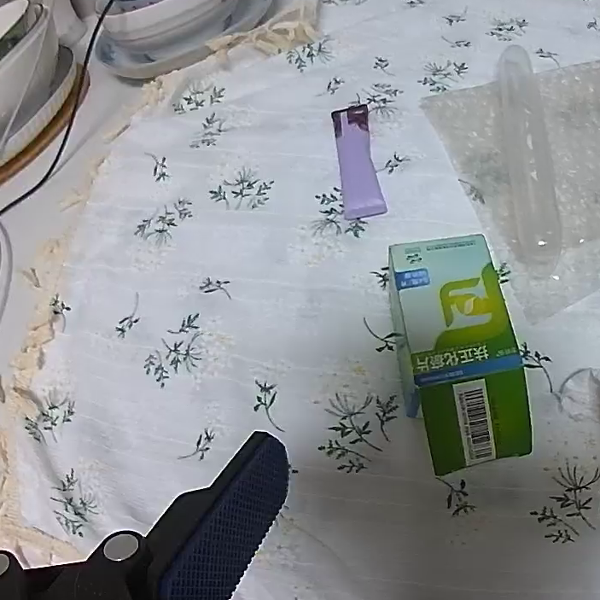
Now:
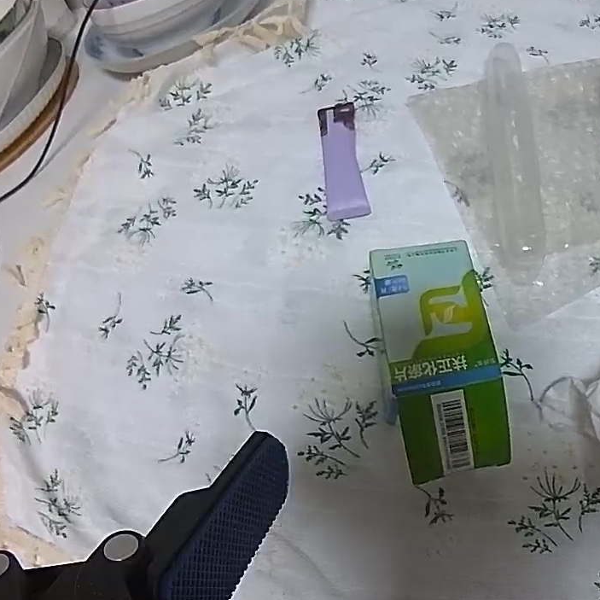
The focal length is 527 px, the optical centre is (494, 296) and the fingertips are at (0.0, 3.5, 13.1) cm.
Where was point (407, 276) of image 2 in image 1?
[427, 270]
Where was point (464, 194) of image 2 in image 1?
[480, 192]
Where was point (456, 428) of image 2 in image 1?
[477, 418]
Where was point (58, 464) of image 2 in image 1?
[75, 463]
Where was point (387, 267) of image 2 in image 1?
[407, 261]
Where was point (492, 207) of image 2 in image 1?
[507, 205]
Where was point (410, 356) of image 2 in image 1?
[431, 347]
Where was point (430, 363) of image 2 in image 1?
[451, 354]
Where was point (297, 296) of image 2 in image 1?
[317, 293]
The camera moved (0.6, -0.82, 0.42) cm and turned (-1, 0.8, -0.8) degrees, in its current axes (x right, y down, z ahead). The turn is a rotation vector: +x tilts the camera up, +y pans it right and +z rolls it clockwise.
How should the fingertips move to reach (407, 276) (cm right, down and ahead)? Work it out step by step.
Match in image 1: (427, 270)
Lens distortion: too large to triangulate
Depth by eye ≈ 24.1 cm
Right of the camera = (x − centre x) × depth ÷ focal length = (407 − 494) × 24.1 ÷ 527 = -4.0 cm
Down from the camera = (y − centre y) × depth ÷ focal length = (276 − 296) × 24.1 ÷ 527 = -0.9 cm
From the fingertips = (right, down, depth) − fingertips = (-4.0, -0.9, 24.1) − (0.0, 3.5, 13.1) = (-4.0, -4.4, 11.0) cm
Between the fingers? no
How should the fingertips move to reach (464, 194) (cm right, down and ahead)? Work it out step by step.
Match in image 1: (480, 192)
Lens distortion: small
Without the rotation = (480, 192) rotated by (1, -0.8, 0.8) degrees = (474, 182)
Parallax in y = 182 − 194 = -12 px
Pixels from centre = 182 − 296 = -114 px
Depth = (focal length × move down − pixels from centre × move ahead) ÷ parallax = (527 × (-0.82) − (-114) × 0.42) ÷ (-12) = (-432.14 − (-47.88)) ÷ (-12) = -384.26 ÷ (-12) = 32.0 cm
Right of the camera = (x − centre x) × depth ÷ focal length = (464 − 494) × 32.0 ÷ 527 = -1.8 cm
Down from the camera = (y − centre y) × depth ÷ focal length = (194 − 296) × 32.0 ÷ 527 = -6.2 cm
From the fingertips = (right, down, depth) − fingertips = (-1.8, -6.2, 32.0) − (0.0, 3.5, 13.1) = (-1.8, -9.7, 18.9) cm
Between the fingers? no
